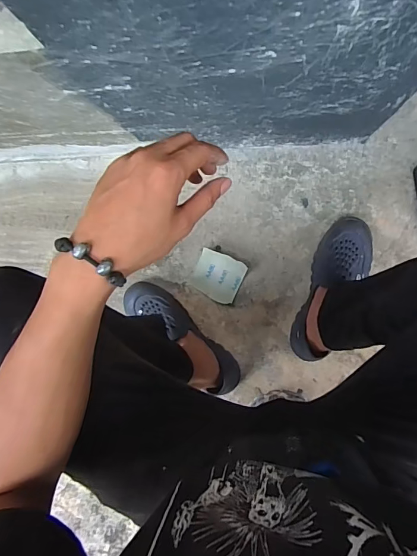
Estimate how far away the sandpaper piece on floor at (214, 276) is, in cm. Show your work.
Edge pixels: (194, 266), (240, 287)
Real size: about 10.4 cm
Size in the image = sqrt((240 - 194)^2 + (287 - 266)^2) = 51 px
Focal length: about 400 px
Depth = focal length * real size / size in the image = 400 * 10.4 / 51 = 81.6 cm
